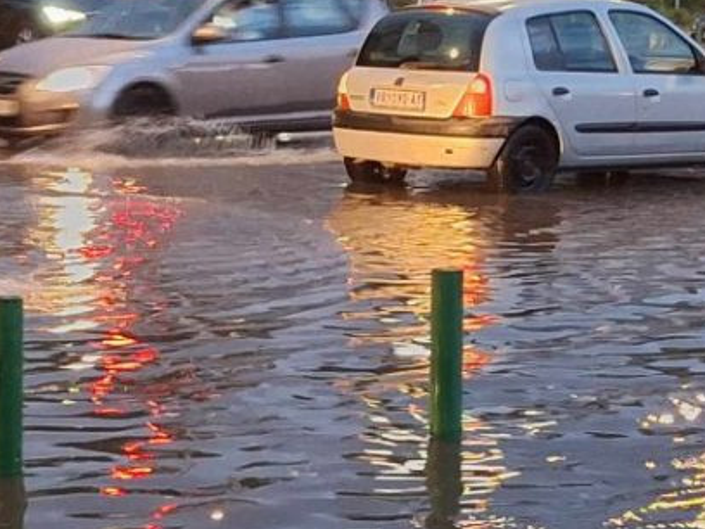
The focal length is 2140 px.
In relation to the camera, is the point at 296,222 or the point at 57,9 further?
the point at 57,9

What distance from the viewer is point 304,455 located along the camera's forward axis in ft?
26.0

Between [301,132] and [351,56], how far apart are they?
902mm

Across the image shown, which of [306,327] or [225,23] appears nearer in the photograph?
[306,327]

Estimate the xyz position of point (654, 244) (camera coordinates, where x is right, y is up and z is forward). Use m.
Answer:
(1.97, 0.13, 13.92)

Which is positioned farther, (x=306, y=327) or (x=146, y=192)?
(x=146, y=192)

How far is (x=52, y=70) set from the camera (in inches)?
770

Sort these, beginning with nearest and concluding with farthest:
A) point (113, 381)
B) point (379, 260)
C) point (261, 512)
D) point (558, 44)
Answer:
point (261, 512) < point (113, 381) < point (379, 260) < point (558, 44)

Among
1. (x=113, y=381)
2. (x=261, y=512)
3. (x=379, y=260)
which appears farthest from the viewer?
(x=379, y=260)

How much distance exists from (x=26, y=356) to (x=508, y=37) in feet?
23.9

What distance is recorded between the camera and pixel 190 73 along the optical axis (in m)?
19.5

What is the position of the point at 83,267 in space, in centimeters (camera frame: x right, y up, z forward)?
(-159, -2, 1277)

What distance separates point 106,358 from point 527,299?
8.83ft

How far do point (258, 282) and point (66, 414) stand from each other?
12.0 ft

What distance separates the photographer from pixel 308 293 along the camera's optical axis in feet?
38.7

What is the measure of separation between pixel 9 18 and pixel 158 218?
1916 centimetres

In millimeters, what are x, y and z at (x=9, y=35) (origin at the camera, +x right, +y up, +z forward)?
(-5337, 3562, 33627)

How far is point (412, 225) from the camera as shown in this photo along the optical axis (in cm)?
1490

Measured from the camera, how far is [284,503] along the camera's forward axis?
7.20m

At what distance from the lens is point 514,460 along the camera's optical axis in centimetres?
782

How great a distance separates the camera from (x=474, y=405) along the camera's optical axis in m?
8.80

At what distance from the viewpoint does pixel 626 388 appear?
9.16 metres

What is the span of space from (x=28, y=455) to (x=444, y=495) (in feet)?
5.33
